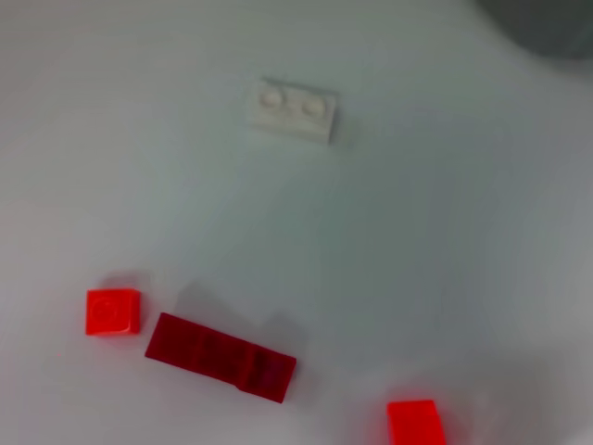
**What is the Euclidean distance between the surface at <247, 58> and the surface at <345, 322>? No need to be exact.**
4 inches

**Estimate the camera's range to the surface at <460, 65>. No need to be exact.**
9 inches

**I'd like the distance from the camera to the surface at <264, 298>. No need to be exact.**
8 inches

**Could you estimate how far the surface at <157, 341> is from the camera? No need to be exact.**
8 inches

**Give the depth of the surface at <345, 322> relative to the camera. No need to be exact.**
8 inches

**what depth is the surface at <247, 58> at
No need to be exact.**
9 inches

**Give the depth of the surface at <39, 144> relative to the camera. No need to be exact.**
9 inches

